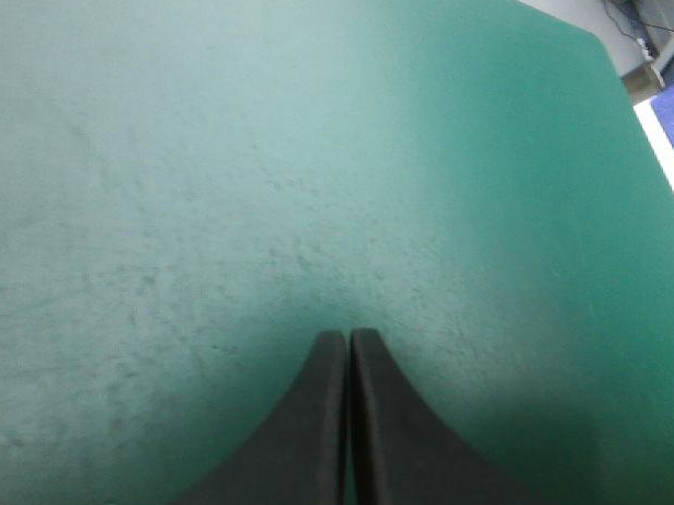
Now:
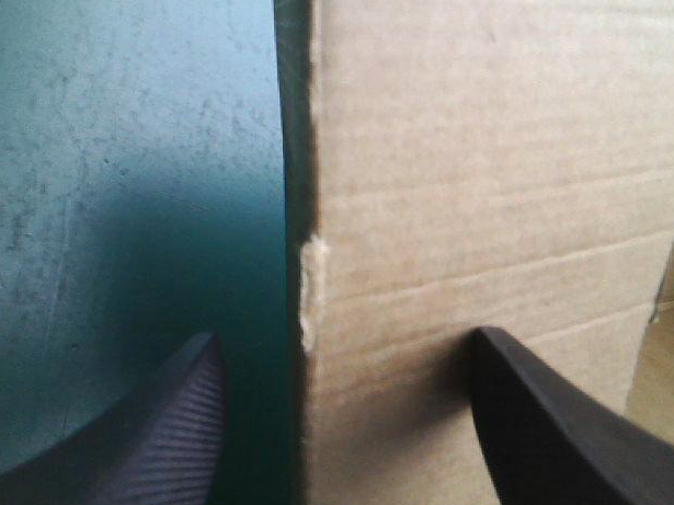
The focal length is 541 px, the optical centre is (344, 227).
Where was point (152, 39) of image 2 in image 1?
[211, 208]
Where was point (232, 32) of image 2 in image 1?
[268, 174]
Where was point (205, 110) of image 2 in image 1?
[277, 257]
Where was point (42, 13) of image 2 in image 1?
[112, 220]
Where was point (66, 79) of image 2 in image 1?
[158, 277]
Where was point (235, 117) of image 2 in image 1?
[301, 254]
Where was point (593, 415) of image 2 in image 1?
on the gripper
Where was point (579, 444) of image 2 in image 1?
on the gripper
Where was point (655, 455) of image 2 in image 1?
on the gripper
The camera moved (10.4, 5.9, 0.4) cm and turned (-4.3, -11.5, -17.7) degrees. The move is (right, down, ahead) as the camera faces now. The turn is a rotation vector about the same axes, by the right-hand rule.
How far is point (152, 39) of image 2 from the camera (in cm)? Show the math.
In image 1: (211, 208)
Lens distortion: small
Without the rotation = (211, 208) rotated by (4.3, 11.5, 17.7) degrees = (338, 146)
Disparity in x = 338 - 152 = 186 px
Pixels from centre = 338 - 344 = -6 px
Depth = (focal length * move right - pixels from centre * move ahead) / disparity = (541 * 10.4 - (-6) * 0.4) / 186 = (5626.4 - (-2.4)) / 186 = 5628.8 / 186 = 30.3 cm
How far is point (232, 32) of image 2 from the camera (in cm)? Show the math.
In image 1: (268, 174)
Lens distortion: small
Without the rotation = (268, 174) rotated by (4.3, 11.5, 17.7) degrees = (401, 129)
Disparity in x = 401 - 232 = 169 px
Pixels from centre = 401 - 344 = 57 px
Depth = (focal length * move right - pixels from centre * move ahead) / disparity = (541 * 10.4 - 57 * 0.4) / 169 = (5626.4 - 22.8) / 169 = 5603.6 / 169 = 33.2 cm
